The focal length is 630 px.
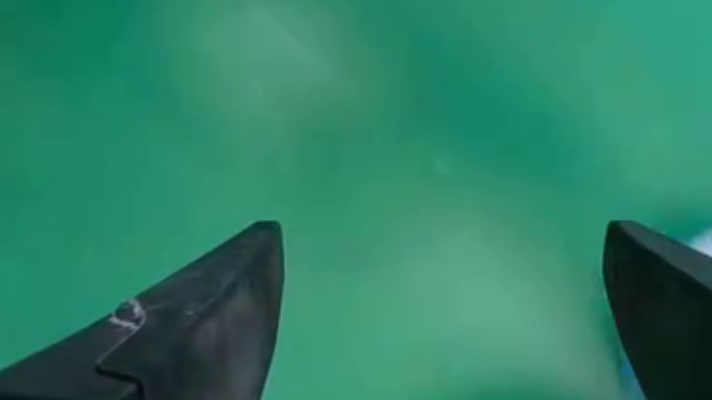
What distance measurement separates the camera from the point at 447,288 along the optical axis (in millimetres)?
218

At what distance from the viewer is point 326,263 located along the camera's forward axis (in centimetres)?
22.1

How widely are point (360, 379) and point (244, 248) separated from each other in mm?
148

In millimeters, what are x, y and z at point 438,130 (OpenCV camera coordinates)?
(28, -23, 207)

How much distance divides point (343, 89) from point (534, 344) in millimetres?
110

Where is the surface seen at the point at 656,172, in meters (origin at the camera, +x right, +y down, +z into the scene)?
(0.099, -0.009, 0.199)

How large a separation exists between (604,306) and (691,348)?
0.454 ft

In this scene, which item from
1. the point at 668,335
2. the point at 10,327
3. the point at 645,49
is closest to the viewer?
the point at 668,335

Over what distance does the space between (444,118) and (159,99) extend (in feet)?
0.318

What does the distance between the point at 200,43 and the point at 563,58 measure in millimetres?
120

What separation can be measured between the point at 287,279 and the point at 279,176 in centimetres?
3.7

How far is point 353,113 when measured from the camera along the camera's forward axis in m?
0.209

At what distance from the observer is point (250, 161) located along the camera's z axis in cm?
21.7

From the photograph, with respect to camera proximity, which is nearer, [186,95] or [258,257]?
[258,257]

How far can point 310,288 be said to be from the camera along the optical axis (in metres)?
0.224

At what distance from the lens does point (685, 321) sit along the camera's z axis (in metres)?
0.080

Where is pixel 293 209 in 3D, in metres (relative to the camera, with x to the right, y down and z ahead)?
(-0.021, 0.003, 0.218)

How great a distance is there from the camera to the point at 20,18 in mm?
217

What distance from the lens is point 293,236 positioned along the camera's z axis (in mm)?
221

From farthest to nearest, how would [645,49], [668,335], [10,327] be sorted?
1. [10,327]
2. [645,49]
3. [668,335]

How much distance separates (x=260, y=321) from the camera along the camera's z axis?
0.093 meters

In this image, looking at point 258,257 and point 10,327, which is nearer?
point 258,257

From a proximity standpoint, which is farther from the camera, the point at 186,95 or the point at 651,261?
the point at 186,95
